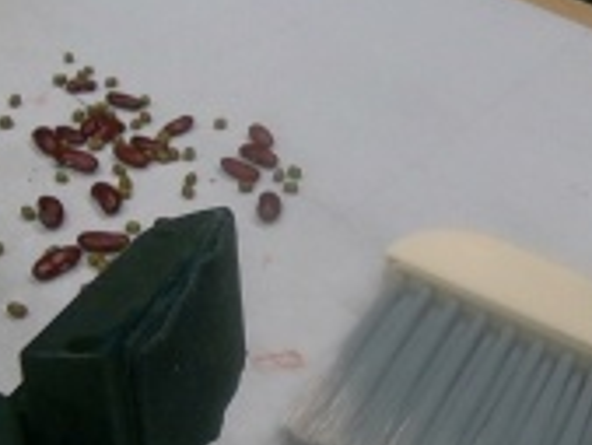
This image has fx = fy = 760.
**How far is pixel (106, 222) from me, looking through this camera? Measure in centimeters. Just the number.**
27.8

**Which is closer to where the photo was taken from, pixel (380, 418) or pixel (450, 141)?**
pixel (380, 418)

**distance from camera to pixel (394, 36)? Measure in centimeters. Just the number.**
42.4

